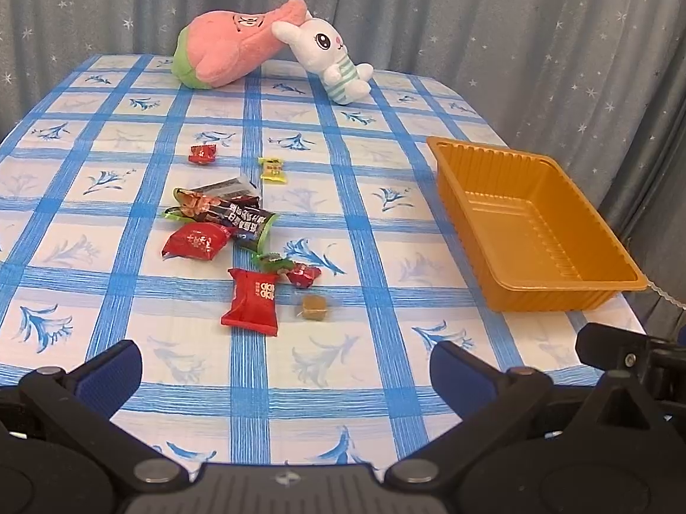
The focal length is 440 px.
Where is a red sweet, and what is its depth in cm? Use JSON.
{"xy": [254, 291], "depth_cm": 36.3}
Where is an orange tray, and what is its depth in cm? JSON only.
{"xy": [540, 251], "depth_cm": 49.0}
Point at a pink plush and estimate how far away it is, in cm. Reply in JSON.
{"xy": [221, 45], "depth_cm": 65.3}
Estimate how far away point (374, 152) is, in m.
0.61
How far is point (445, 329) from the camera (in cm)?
38.2
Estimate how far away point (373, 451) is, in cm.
28.7
